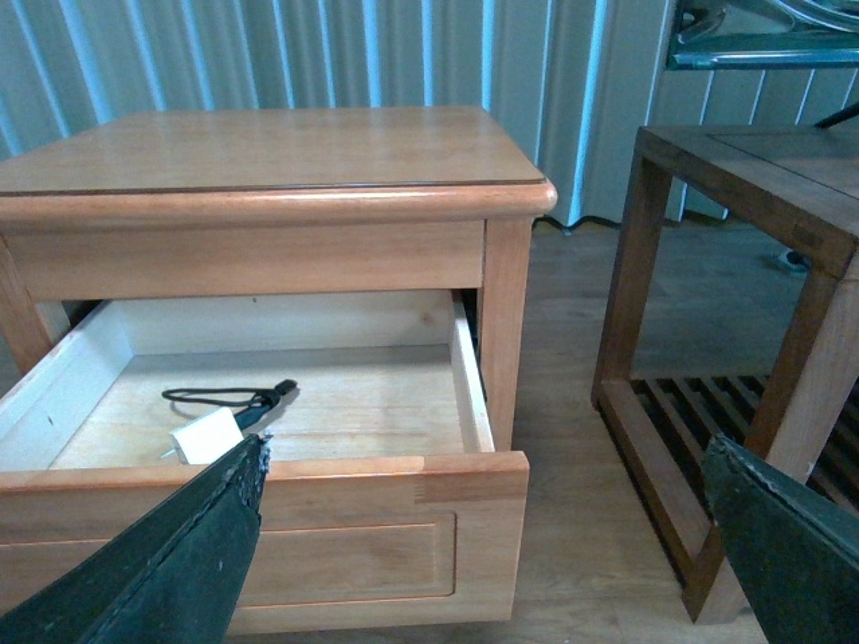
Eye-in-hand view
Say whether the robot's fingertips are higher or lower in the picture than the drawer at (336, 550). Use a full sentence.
The robot's fingertips are higher in the picture.
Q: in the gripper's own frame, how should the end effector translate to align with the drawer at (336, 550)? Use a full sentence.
Pointing the fingers straight at the drawer at (336, 550) calls for a shift of 0.063 m to the left and 0.196 m down.
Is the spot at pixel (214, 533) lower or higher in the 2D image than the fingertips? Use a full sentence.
The spot at pixel (214, 533) is lower in the 2D image.
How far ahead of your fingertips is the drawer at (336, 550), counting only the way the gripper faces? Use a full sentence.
Only counting the approach direction, the drawer at (336, 550) is forward of the fingertip plane by 0.127 m.
